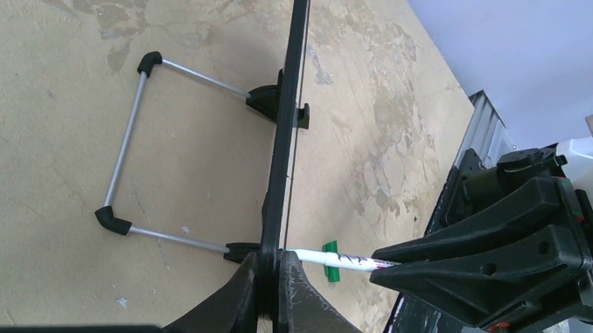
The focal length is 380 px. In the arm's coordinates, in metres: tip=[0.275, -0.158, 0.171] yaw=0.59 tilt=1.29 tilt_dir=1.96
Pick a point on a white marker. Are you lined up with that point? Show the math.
White marker: at (359, 265)
Where the gripper would land if it went straight down: (150, 301)
Error right in the image ≈ 0.115 m
Error up in the image ≈ 0.025 m
Image right, in the arm's axes = (cos(yaw), sin(yaw)) = (cos(0.59), sin(0.59)) = (0.831, 0.556)
Image up, in the arm's axes = (-sin(yaw), cos(yaw)) = (-0.556, 0.831)
Move = error right × image right + error up × image up = 0.115 × (0.831, 0.556) + 0.025 × (-0.556, 0.831) = (0.082, 0.085) m
New position = tip + move = (0.275, -0.158) + (0.082, 0.085) = (0.357, -0.073) m
Distance to move = √(0.082² + 0.085²) = 0.118 m
Lined up (within 0.02 m)? 0.118 ≥ 0.02, so no
